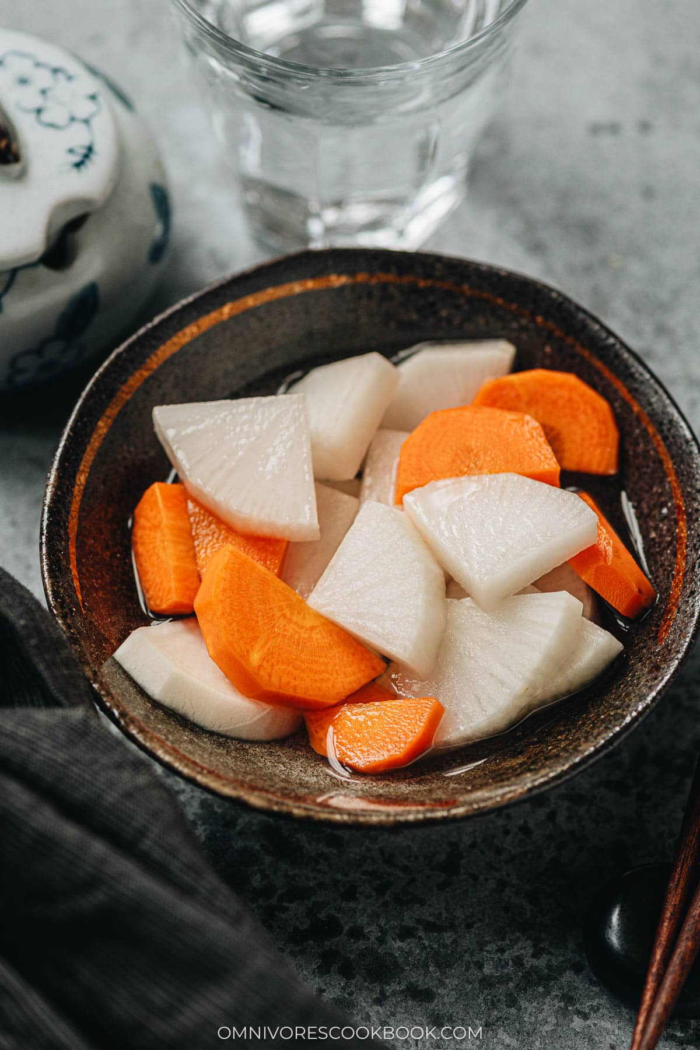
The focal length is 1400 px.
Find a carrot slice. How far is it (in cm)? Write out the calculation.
Pixel: (276, 636)
Edge pixels: (203, 582), (352, 691)
Size in the image = √((352 - 203)² + (691 - 582)²) = 185 px
Physical size ≈ 3.5 cm
Distance = focal length × physical size / size in the image = 1400 × 3.5 / 185 = 26.5 cm
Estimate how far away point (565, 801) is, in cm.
29.0
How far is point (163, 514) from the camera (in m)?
0.284
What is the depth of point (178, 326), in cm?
29.7
